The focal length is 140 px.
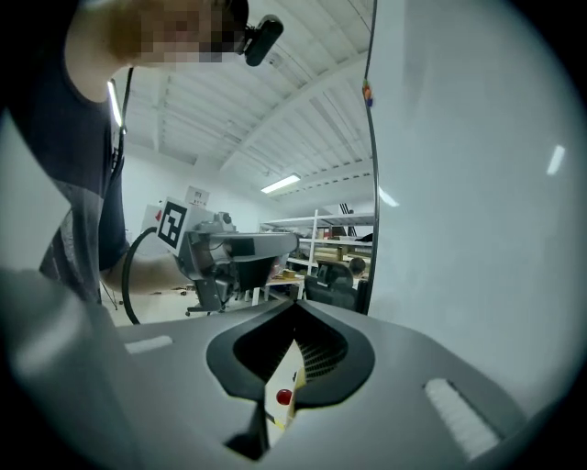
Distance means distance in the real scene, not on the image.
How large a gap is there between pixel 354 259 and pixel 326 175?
1.94 m

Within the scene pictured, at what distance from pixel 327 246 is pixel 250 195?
2407mm

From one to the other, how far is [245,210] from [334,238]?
229.4cm

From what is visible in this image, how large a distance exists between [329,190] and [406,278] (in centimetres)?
315.4

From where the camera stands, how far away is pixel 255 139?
175.8 centimetres

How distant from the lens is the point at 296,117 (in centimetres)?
152.7

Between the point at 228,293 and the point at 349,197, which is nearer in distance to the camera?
the point at 228,293

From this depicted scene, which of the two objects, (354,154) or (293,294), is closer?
(354,154)

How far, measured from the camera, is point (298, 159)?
2418 millimetres

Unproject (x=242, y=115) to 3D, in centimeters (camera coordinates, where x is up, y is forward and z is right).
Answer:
(163.9, 152.5, -74.2)

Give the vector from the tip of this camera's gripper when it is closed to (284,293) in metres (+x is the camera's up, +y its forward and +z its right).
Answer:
(-1.290, 2.810, -0.235)

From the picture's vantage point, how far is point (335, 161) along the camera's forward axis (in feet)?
7.52

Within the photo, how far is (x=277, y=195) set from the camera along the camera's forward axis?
156.40 inches

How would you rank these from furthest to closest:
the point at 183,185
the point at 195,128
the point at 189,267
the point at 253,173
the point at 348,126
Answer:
the point at 253,173, the point at 183,185, the point at 195,128, the point at 348,126, the point at 189,267

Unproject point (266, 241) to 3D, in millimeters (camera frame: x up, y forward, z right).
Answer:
(-10, 142, -30)

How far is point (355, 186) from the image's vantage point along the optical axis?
265.7 cm

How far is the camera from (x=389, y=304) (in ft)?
0.57

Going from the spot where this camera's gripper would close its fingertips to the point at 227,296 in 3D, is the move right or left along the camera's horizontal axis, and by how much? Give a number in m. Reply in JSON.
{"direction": "left", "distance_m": 0.080}

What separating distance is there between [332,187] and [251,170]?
187.3 cm

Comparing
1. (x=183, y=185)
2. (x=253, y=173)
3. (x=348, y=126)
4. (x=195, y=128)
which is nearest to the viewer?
(x=348, y=126)

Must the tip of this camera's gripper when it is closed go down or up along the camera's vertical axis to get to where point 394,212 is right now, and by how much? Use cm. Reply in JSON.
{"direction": "up", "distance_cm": 8.6}

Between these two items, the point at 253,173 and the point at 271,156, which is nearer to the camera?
the point at 271,156

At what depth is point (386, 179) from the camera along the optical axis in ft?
0.74

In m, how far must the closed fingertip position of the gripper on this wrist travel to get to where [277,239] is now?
0.06

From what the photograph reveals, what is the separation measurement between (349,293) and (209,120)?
109.87 inches

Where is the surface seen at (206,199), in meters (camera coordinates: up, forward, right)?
(0.699, 2.611, -1.886)

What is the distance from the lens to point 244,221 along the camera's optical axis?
332.8cm
